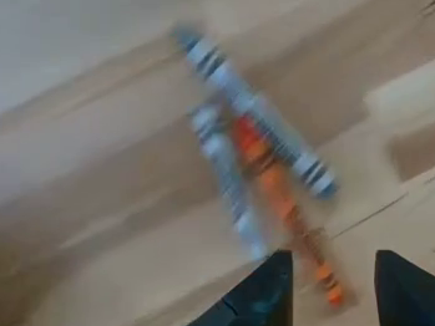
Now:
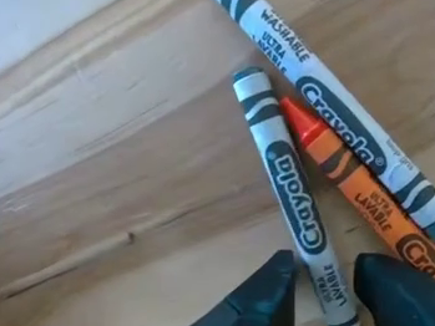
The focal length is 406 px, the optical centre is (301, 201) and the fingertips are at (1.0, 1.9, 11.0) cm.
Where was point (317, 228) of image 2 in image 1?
[244, 204]
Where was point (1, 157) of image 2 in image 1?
[18, 164]
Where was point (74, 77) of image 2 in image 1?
[75, 112]
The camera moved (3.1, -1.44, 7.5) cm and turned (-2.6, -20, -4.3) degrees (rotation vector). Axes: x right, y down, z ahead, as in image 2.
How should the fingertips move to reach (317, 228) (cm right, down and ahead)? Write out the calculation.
In image 1: (244, 204)
Lens distortion: small
Corrected for the turn = (244, 204) rotated by (2.6, 20, 4.3) degrees = (388, 186)
Shift in x = 388 - 317 = 71 px
Pixels from centre = 388 - 301 = 87 px
Depth = (focal length * move right - pixels from centre * move ahead) / shift = (406 * 3.1 - 87 * 7.5) / 71 = (1258.6 - 652.5) / 71 = 606.1 / 71 = 8.5 cm
Right of the camera = (x - centre x) * depth / focal length = (317 - 301) * 8.5 / 406 = 0.3 cm
Down from the camera = (y - centre y) * depth / focal length = (228 - 201) * 8.5 / 406 = 0.6 cm
From the fingertips = (right, down, depth) - fingertips = (0.3, 0.6, 8.5) - (1.0, 1.9, 11.0) = (-0.7, -1.3, -2.5) cm
Would closing now pinch that exact spot? no
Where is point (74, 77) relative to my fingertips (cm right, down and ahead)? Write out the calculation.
In image 1: (75, 112)
Lens distortion: small
Corrected for the turn = (75, 112) rotated by (2.6, 20, 4.3) degrees = (241, 94)
Shift in x = 241 - 74 = 167 px
Pixels from centre = 241 - 301 = -60 px
Depth = (focal length * move right - pixels from centre * move ahead) / shift = (406 * 3.1 - (-60) * 7.5) / 167 = (1258.6 - (-450)) / 167 = 1708.6 / 167 = 10.2 cm
Right of the camera = (x - centre x) * depth / focal length = (74 - 301) * 10.2 / 406 = -5.7 cm
Down from the camera = (y - centre y) * depth / focal length = (77 - 201) * 10.2 / 406 = -3.1 cm
From the fingertips = (right, down, depth) - fingertips = (-5.7, -3.1, 10.2) - (1.0, 1.9, 11.0) = (-6.7, -5.0, -0.8) cm
Would closing now pinch that exact spot? no
